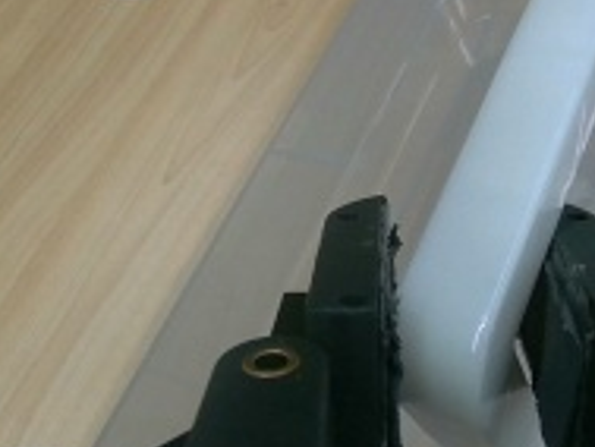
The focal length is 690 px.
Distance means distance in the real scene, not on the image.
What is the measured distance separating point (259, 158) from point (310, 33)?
0.295ft

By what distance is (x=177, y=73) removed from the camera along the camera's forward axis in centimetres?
41.7

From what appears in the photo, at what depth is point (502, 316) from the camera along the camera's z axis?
0.089 meters

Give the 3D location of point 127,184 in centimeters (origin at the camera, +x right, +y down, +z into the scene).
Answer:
(-8.9, -2.1, 38.9)

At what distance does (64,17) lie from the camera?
1.453 ft

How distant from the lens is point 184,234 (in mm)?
373

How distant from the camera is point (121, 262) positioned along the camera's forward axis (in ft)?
1.214

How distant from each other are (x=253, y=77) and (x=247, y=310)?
5.57 inches

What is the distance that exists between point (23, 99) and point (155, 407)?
0.198 metres

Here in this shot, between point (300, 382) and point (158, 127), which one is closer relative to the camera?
point (300, 382)

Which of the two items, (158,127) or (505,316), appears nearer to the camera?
(505,316)

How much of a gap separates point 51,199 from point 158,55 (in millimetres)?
105

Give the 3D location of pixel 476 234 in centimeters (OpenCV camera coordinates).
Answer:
(2.5, 0.2, 9.4)

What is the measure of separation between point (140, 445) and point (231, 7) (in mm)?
259

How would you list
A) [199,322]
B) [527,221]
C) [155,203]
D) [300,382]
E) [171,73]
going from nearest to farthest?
[300,382] → [527,221] → [199,322] → [155,203] → [171,73]

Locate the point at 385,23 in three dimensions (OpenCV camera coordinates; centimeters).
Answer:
(5.5, -12.1, 41.9)

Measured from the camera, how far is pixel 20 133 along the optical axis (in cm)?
41.0

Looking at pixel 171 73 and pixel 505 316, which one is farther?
pixel 171 73

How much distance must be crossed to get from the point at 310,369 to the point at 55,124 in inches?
14.52

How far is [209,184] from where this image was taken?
0.384m

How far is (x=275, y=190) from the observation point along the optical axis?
14.92 inches

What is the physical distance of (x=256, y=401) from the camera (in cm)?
7.0

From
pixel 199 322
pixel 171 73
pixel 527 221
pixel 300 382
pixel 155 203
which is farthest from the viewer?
pixel 171 73
